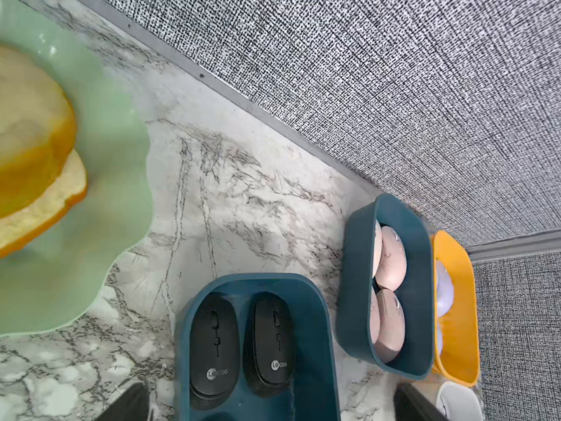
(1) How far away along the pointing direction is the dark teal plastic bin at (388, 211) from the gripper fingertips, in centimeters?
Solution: 35.6
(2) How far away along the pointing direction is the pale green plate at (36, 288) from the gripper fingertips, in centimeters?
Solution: 9.5
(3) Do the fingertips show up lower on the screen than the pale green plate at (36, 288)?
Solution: yes
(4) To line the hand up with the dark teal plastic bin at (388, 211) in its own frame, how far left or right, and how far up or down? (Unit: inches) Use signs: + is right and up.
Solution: [7.8, -3.0]
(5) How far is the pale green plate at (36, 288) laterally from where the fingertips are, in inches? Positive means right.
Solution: -6.3
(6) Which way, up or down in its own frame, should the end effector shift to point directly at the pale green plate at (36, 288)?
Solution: down
